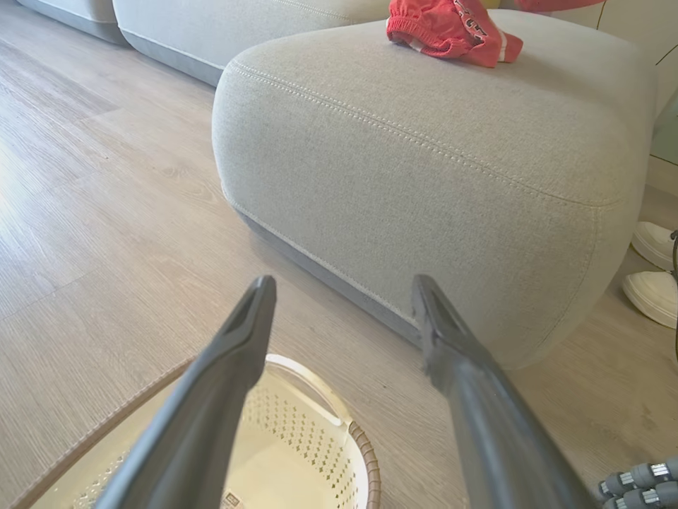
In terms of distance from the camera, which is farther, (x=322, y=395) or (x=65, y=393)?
(x=65, y=393)

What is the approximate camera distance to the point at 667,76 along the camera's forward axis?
3.884 feet

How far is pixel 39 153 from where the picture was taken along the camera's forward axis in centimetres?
85.8

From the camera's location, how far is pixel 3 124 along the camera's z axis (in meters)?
0.94

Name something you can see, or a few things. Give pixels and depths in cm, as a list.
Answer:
- crumpled red garment (450, 28): 42.1 cm
- large grey fabric seat cushion (470, 155): 33.0 cm

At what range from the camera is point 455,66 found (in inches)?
16.72

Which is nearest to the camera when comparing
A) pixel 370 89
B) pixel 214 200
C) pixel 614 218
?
pixel 614 218

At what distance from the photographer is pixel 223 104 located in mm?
492

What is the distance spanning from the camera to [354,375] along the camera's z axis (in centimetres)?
52.7

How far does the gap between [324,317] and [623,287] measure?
0.61m

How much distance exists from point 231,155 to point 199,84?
3.035 ft

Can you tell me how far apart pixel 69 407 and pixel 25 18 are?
2201 mm

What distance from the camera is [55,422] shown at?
1.452ft

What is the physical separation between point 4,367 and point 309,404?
0.45m

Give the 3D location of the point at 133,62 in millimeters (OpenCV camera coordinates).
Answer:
(-801, -746, 1341)

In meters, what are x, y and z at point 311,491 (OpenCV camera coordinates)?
(-0.031, 0.272, 0.403)

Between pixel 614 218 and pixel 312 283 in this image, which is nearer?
pixel 614 218

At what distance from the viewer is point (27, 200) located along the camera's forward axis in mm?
732
